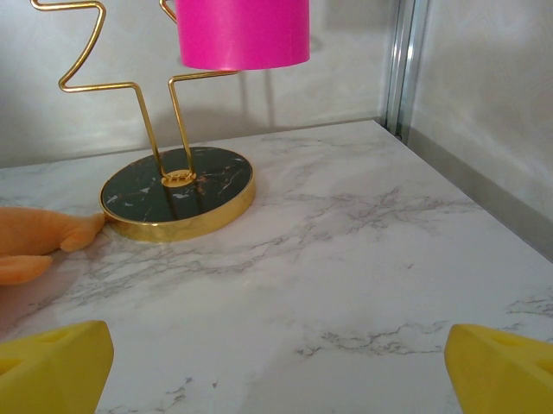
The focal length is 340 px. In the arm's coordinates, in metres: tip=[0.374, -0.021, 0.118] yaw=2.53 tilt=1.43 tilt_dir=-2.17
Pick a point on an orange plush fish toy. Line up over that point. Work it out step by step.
Orange plush fish toy: at (31, 232)
Going straight down, the gripper lands: below the image
Offset right in the image ≈ -0.202 m
Offset up in the image ≈ 0.156 m
Image right, in the arm's axes = (cos(yaw), sin(yaw)) = (cos(2.53), sin(2.53)) = (-0.819, 0.574)
Image up, in the arm's axes = (-sin(yaw), cos(yaw)) = (-0.574, -0.819)
Move = offset right × image right + offset up × image up = -0.202 × (-0.819, 0.574) + 0.156 × (-0.574, -0.819) = (0.076, -0.244) m
New position = tip + move = (0.374, -0.021) + (0.076, -0.244) = (0.450, -0.265) m
Length of the move = √(0.076² + (-0.244)²) = 0.256 m
Lined up before the move (within 0.02 m)? 0.256 ≥ 0.02, so no
